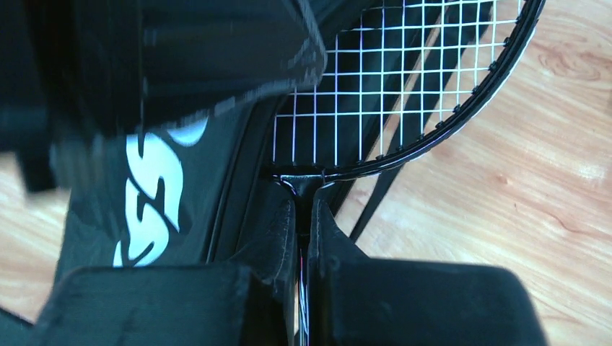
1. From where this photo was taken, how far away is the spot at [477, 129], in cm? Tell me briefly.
The estimated depth of the spot at [477, 129] from the camera is 23 cm.
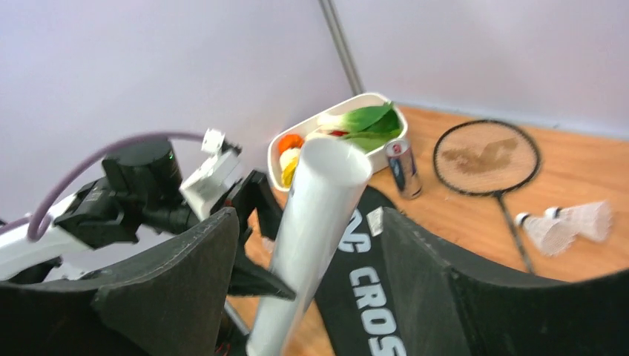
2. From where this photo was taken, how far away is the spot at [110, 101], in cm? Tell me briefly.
The estimated depth of the spot at [110, 101] from the camera is 66 cm.
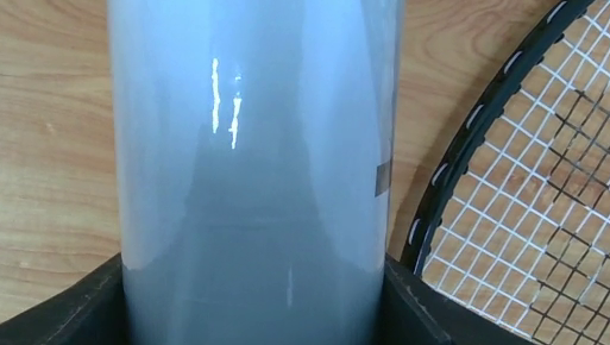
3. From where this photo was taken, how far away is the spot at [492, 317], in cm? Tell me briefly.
The estimated depth of the spot at [492, 317] from the camera is 18 cm.
